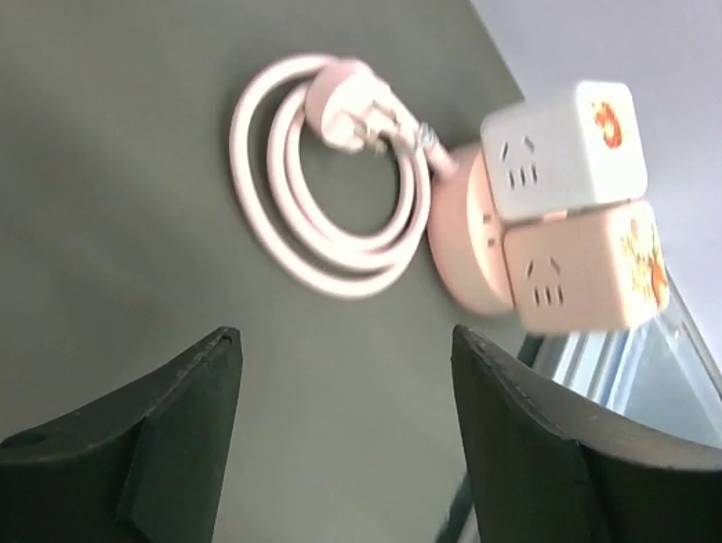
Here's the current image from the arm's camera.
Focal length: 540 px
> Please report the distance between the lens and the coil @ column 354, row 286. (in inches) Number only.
9.9
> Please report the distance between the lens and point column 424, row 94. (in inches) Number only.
12.1
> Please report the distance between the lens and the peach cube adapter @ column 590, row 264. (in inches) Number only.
10.0
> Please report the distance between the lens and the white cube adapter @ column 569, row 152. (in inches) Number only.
9.9
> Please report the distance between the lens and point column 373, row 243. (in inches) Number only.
10.2
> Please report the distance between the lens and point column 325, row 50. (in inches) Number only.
10.3
